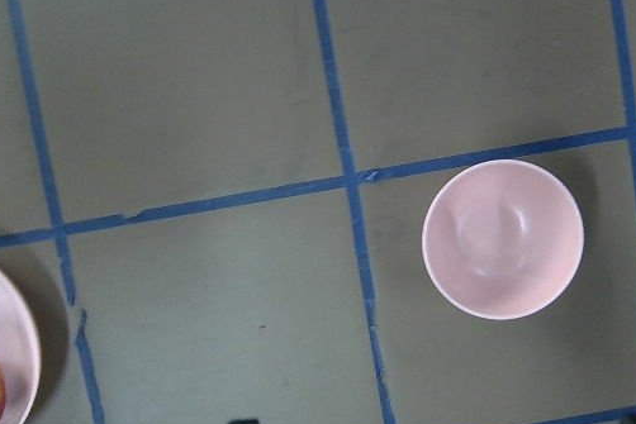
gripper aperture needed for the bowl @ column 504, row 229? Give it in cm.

~11.9 cm.

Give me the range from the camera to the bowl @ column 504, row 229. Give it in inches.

~19.1 in.

